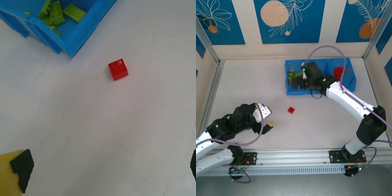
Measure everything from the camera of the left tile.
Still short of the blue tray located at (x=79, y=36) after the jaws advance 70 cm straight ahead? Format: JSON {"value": false}
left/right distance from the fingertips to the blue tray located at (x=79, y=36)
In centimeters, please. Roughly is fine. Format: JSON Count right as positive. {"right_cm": -6}
